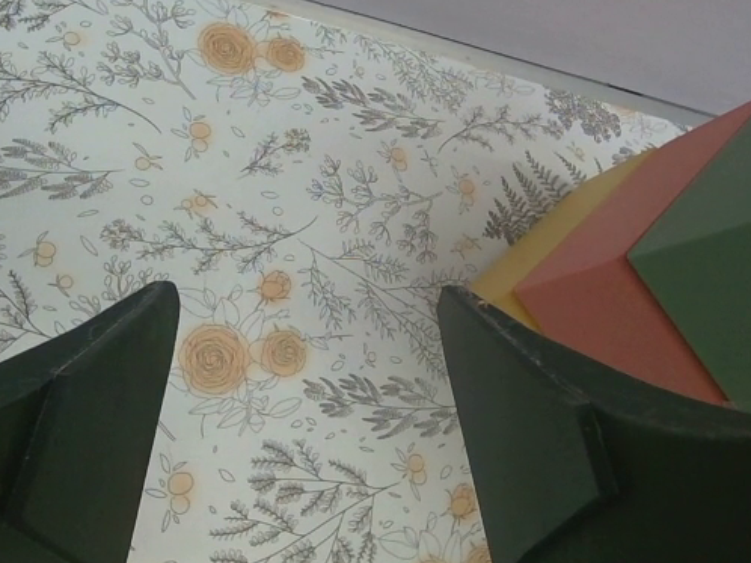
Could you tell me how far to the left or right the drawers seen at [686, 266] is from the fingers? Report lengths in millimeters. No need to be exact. 147 millimetres right.
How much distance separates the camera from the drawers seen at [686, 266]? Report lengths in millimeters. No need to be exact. 228 millimetres.
